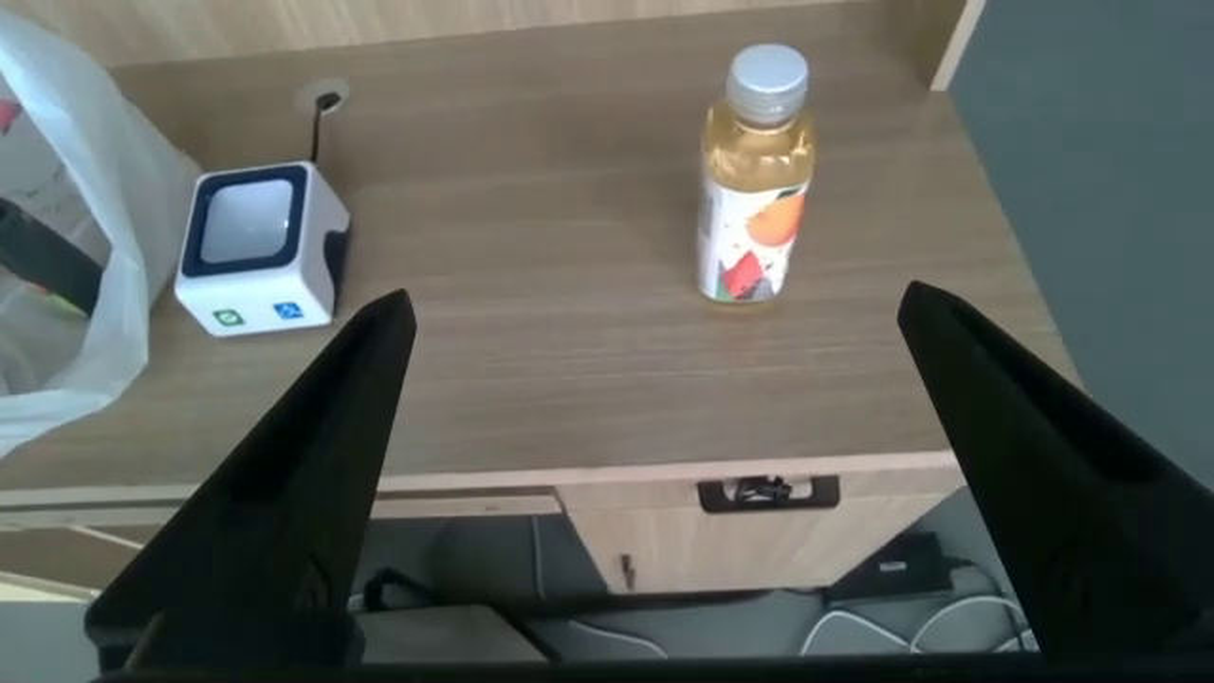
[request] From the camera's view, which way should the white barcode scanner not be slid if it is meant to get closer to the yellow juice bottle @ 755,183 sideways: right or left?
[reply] left
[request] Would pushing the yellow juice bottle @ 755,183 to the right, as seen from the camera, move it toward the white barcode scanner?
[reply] no
